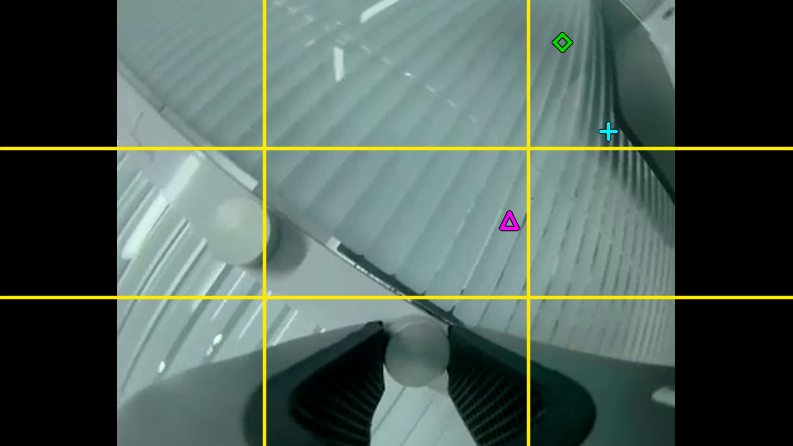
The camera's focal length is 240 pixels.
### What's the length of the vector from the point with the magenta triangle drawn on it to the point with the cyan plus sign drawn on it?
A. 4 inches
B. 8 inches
B

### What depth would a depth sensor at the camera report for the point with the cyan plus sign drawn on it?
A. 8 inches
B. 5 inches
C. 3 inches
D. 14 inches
A

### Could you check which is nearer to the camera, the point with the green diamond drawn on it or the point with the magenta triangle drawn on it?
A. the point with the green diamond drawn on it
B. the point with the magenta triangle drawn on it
B

